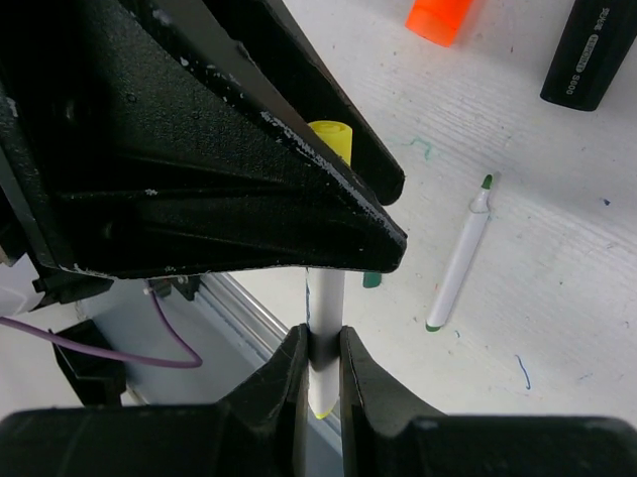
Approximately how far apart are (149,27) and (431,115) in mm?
187

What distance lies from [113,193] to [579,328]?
0.748 ft

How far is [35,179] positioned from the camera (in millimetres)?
75

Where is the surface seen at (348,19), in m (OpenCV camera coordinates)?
(0.018, -0.130, 0.235)

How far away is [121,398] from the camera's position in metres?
0.879

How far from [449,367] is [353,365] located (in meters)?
0.198

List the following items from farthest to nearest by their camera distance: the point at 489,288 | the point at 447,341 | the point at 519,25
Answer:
1. the point at 447,341
2. the point at 489,288
3. the point at 519,25

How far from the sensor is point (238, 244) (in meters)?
0.102

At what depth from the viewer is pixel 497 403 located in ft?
0.847

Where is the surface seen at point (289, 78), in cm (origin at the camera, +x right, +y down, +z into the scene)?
(-0.8, -4.2, 10.5)

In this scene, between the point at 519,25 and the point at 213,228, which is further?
the point at 519,25

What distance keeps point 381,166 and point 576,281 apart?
14.6 centimetres

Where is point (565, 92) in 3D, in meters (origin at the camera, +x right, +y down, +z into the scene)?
(0.106, -0.063, 0.166)

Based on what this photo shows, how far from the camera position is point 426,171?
23.6 cm

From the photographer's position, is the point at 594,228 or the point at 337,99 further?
the point at 594,228

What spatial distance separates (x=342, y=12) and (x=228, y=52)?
19.4 cm

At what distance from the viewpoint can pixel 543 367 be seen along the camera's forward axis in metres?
0.228

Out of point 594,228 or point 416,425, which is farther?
point 594,228

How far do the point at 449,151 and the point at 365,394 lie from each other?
0.175 metres

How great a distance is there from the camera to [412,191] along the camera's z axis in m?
0.247

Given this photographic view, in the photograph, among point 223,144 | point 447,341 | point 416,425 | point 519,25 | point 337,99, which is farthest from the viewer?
point 447,341

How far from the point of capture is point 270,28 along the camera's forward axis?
0.098 meters

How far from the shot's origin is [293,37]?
9.9 centimetres
